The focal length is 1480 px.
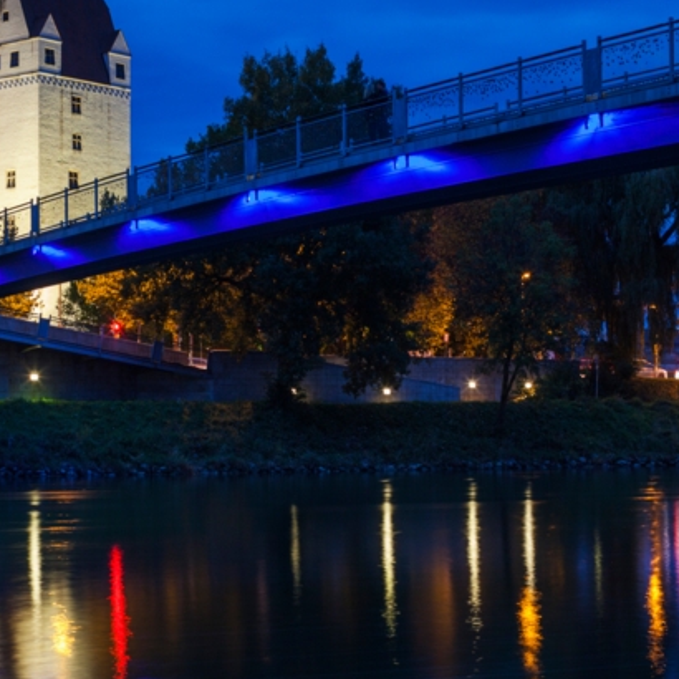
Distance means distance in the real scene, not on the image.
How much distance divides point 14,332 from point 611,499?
106 feet

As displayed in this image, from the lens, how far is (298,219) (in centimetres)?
4034

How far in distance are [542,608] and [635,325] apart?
163ft

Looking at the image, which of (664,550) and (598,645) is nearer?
(598,645)

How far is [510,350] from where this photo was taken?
61.2m

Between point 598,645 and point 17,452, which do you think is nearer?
point 598,645

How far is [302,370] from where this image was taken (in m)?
57.2

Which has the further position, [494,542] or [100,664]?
[494,542]

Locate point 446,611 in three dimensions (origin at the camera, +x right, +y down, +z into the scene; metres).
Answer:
(1.42, 3.63, 19.82)

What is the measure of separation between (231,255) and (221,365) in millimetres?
11104

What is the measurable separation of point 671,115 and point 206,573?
14.3 m

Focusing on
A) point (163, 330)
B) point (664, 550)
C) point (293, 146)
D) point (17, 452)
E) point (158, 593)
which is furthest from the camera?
point (163, 330)

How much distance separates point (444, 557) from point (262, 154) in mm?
16895

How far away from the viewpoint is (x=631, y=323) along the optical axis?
6832 cm

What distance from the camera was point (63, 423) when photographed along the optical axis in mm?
55598

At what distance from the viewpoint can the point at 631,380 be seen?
234 feet

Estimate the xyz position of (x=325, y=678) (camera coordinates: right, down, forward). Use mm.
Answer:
(-146, 3512, 15414)

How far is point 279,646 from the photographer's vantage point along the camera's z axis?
17248 millimetres

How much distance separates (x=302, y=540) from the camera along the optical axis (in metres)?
29.3

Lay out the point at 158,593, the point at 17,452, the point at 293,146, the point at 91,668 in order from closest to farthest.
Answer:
the point at 91,668, the point at 158,593, the point at 293,146, the point at 17,452

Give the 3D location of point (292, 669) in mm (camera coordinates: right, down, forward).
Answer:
(-504, 3523, 15850)

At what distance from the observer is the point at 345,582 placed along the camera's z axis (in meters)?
22.9

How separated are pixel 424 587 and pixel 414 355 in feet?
158
